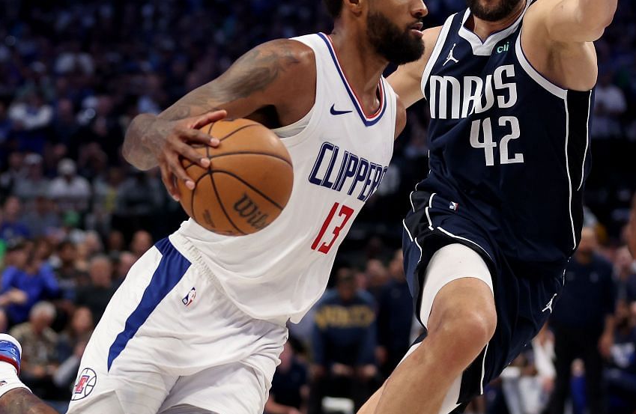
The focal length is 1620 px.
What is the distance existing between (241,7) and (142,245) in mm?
10684

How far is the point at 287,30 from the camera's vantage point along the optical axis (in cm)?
2680

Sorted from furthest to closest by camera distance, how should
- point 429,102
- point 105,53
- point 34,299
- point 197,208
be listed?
point 105,53 → point 34,299 → point 429,102 → point 197,208

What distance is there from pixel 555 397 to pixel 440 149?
995 cm

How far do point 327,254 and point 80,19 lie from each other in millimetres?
22742

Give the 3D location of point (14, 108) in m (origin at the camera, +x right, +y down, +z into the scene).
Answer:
(-4.41, -1.44, 23.48)

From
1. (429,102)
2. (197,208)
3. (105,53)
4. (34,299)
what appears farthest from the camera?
(105,53)

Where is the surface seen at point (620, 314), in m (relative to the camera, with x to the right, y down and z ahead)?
(2.92, 1.04, 15.82)

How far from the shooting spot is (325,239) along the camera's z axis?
15.9 feet

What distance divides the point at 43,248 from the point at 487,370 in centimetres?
1197

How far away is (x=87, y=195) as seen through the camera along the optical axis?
20.5 meters

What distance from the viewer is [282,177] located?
4290 millimetres

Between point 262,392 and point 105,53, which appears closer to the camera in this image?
point 262,392

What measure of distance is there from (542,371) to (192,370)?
11782mm

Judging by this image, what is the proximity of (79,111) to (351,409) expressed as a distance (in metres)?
9.65

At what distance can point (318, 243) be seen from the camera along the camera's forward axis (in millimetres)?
4836

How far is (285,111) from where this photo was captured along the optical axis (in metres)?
4.71

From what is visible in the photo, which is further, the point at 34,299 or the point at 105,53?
the point at 105,53

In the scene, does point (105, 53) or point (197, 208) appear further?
point (105, 53)

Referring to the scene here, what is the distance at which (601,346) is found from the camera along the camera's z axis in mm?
14839

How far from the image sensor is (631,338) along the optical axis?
618 inches

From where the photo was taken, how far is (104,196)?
20591 mm

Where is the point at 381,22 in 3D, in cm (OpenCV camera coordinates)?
(19, -55, 487)
